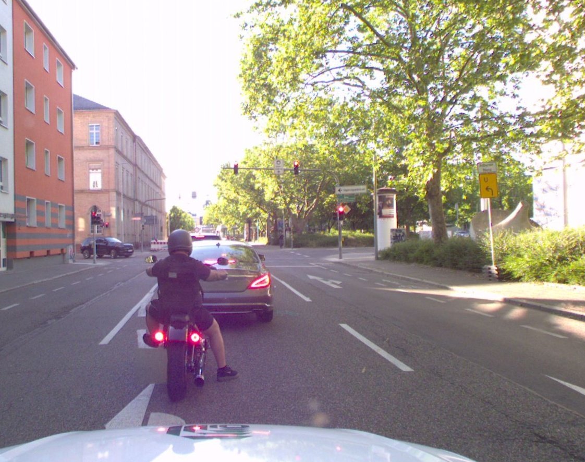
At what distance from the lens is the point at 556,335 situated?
845cm

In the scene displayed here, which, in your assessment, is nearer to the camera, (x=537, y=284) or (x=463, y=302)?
(x=463, y=302)

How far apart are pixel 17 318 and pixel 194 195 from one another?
42.5m

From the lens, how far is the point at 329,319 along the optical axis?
30.5 ft

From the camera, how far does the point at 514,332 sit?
28.0ft

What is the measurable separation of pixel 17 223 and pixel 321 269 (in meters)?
13.6

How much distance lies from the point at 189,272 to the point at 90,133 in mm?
46385

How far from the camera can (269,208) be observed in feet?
229

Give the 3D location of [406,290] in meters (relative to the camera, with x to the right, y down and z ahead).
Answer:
(2.90, 1.59, 14.47)

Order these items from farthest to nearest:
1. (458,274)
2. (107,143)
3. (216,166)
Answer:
(216,166), (107,143), (458,274)

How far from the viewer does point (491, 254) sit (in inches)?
680

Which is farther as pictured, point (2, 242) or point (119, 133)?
point (119, 133)

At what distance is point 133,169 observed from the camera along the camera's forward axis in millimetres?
57486

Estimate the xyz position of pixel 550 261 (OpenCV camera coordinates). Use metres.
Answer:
(6.42, 0.77, 14.50)

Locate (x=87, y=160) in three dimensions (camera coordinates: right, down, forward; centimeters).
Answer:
(-1984, -670, 4577)

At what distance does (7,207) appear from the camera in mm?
19579

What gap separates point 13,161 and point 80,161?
2682 cm

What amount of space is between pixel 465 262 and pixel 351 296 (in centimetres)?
708

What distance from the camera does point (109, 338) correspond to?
7.34m

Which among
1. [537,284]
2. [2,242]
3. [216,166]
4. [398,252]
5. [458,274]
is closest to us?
[537,284]

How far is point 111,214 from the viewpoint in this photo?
46025 millimetres

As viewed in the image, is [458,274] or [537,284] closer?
[537,284]

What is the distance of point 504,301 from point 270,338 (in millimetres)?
6951
